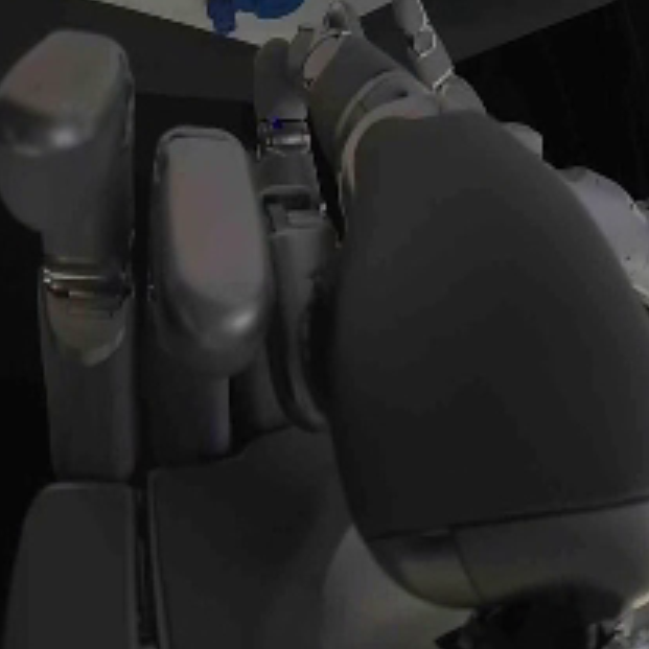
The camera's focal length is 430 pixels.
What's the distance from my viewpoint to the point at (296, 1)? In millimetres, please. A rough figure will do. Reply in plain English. Roughly 243 millimetres.
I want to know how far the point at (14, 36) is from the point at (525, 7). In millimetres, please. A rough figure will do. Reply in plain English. Straight line: 583 millimetres.
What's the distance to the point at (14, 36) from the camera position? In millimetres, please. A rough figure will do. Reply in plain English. It's about 194 millimetres away.
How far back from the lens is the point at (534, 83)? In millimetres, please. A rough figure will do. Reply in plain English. It's about 1297 millimetres away.
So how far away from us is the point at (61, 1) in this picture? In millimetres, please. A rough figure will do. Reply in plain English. The point at (61, 1) sits about 182 millimetres away.
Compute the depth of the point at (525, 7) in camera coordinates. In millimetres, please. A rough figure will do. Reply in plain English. Approximately 458 millimetres.
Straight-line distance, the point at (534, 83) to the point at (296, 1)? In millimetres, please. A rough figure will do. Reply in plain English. About 1414 millimetres, straight-line.
